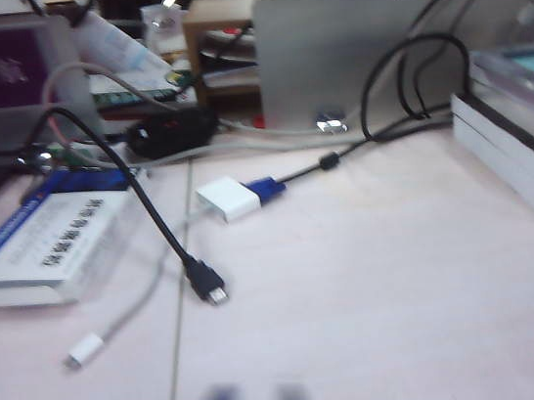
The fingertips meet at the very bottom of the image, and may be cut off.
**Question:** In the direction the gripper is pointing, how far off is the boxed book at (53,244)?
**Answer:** ~24.7 centimeters.

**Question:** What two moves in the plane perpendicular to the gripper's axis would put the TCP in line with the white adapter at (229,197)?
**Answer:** Left 6.4 centimeters, then down 10.9 centimeters.

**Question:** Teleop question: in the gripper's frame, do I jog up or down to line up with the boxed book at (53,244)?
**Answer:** Down.

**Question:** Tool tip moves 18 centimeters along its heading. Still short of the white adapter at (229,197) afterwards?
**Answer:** Yes.

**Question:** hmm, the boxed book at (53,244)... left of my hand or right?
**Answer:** Left.

